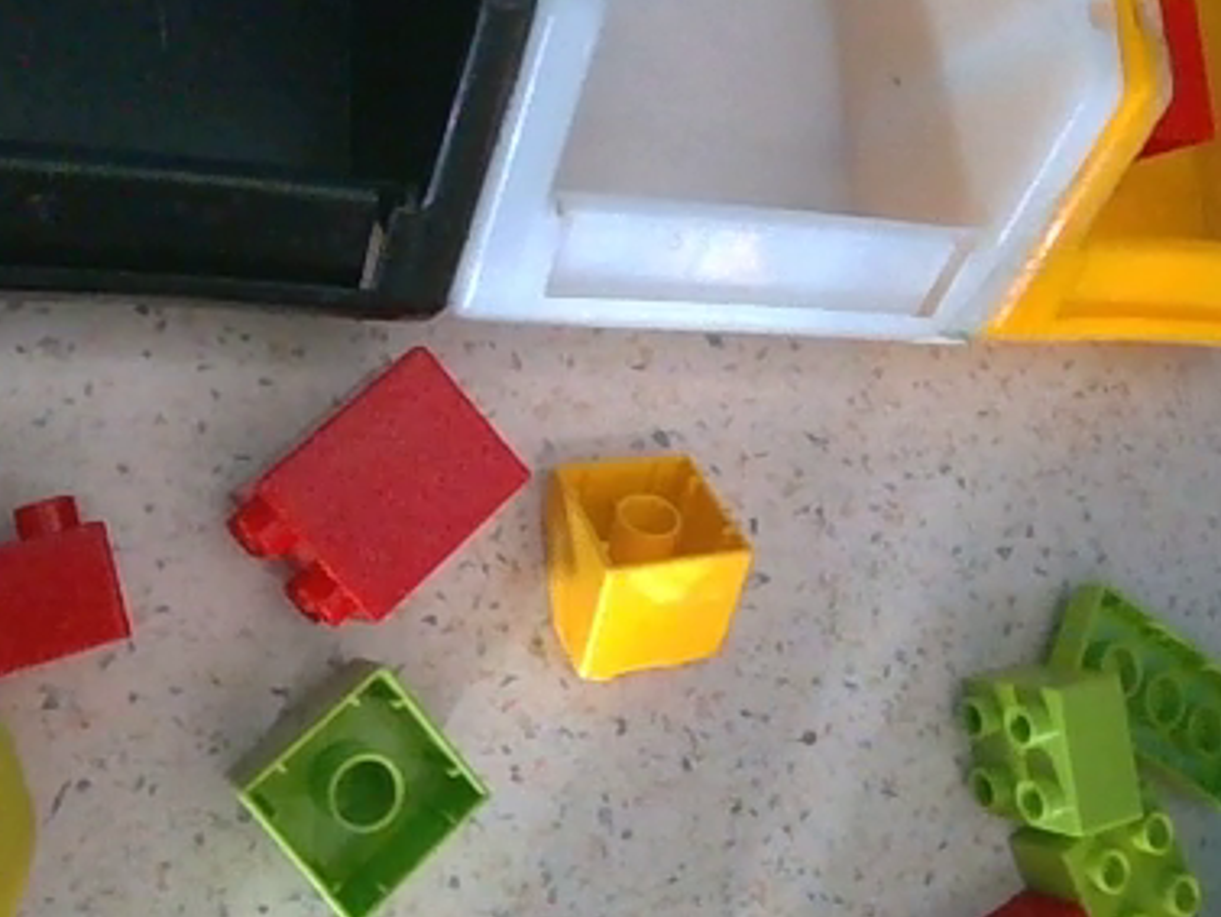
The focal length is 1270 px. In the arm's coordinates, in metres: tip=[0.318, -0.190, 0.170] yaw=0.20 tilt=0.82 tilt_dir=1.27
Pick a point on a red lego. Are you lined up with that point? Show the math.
Red lego: pixel (406, 471)
Where the gripper would land if lowered straight down: (252, 675)
Error right in the picture: about 0.018 m
Error up in the picture: about 0.036 m
Picture right, in the arm's axes = (cos(yaw), sin(yaw)) = (cos(0.20), sin(0.20)) = (0.980, 0.199)
Picture up, in the arm's axes = (-sin(yaw), cos(yaw)) = (-0.199, 0.980)
Move = error right * picture right + error up * picture up = 0.018 * (0.980, 0.199) + 0.036 * (-0.199, 0.980) = (0.010, 0.039) m
New position = tip + move = (0.318, -0.190) + (0.010, 0.039) = (0.328, -0.151) m
Length of the move = sqrt(0.010^2 + 0.039^2) = 0.040 m
Lined up (within 0.02 m)? 0.040 >= 0.02, so no
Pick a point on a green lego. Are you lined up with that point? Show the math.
Green lego: pixel (361, 789)
Where the gripper would land if lowered straight down: (252, 675)
Error right in the picture: about 0.016 m
Error up in the picture: about -0.018 m
Picture right, in the arm's axes = (cos(yaw), sin(yaw)) = (cos(0.20), sin(0.20)) = (0.980, 0.199)
Picture up, in the arm's axes = (-sin(yaw), cos(yaw)) = (-0.199, 0.980)
Move = error right * picture right + error up * picture up = 0.016 * (0.980, 0.199) + (-0.018) * (-0.199, 0.980) = (0.019, -0.014) m
New position = tip + move = (0.318, -0.190) + (0.019, -0.014) = (0.337, -0.204) m
Length of the move = sqrt(0.019^2 + (-0.014)^2) = 0.024 m
Lined up (within 0.02 m)? 0.024 >= 0.02, so no
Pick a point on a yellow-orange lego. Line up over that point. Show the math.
Yellow-orange lego: pixel (649, 562)
Where the gripper would land if lowered straight down: (252, 675)
Error right in the picture: about 0.066 m
Error up in the picture: about 0.021 m
Picture right, in the arm's axes = (cos(yaw), sin(yaw)) = (cos(0.20), sin(0.20)) = (0.980, 0.199)
Picture up, in the arm's axes = (-sin(yaw), cos(yaw)) = (-0.199, 0.980)
Move = error right * picture right + error up * picture up = 0.066 * (0.980, 0.199) + 0.021 * (-0.199, 0.980) = (0.061, 0.034) m
New position = tip + move = (0.318, -0.190) + (0.061, 0.034) = (0.379, -0.156) m
Length of the move = sqrt(0.061^2 + 0.034^2) = 0.070 m
Lined up before moving (within 0.02 m)? 0.070 >= 0.02, so no
